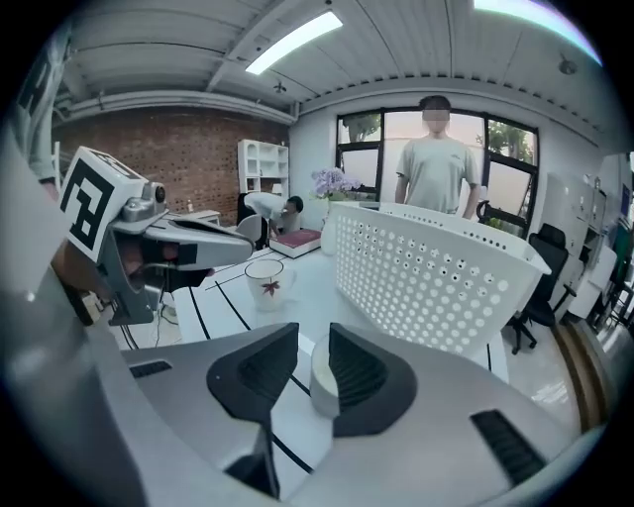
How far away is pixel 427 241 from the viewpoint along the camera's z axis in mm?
149

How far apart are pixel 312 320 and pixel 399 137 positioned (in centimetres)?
296.5

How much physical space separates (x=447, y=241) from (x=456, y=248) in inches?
0.46

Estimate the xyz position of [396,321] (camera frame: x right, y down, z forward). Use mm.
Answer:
(128, 113, 212)

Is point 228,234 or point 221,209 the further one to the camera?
point 221,209

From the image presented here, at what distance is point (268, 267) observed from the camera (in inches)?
12.45

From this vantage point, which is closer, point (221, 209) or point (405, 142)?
point (405, 142)

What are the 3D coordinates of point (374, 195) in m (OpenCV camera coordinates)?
(1.063, -1.033, 2.576)

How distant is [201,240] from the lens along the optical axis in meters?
0.118

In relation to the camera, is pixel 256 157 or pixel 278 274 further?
pixel 256 157

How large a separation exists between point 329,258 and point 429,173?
0.857 m

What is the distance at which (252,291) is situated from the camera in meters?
0.276

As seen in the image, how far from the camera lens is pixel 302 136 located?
2729 millimetres

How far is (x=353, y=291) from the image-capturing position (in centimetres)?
31.0

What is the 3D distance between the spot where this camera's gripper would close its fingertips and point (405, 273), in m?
0.152

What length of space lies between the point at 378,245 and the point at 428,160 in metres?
0.969

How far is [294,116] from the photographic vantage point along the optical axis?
7.904ft

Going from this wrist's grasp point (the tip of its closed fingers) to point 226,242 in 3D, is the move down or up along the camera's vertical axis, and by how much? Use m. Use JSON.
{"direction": "up", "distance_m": 0.062}

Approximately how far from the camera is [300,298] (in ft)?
1.124

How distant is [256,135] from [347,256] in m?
3.325

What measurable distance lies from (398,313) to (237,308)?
0.320m

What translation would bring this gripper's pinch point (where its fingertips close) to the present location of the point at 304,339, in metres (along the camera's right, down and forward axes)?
(-0.016, 0.103, 0.137)

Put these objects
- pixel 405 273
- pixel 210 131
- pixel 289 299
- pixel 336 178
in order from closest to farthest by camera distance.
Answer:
pixel 405 273 → pixel 289 299 → pixel 336 178 → pixel 210 131

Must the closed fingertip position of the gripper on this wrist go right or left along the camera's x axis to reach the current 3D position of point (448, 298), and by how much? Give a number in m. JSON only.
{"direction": "right", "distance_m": 0.157}

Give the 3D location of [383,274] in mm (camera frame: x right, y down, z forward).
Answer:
(105, 37, 225)

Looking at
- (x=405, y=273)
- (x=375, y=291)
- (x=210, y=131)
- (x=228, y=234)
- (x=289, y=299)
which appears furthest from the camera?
(x=210, y=131)

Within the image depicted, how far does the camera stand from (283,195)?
312.0 cm
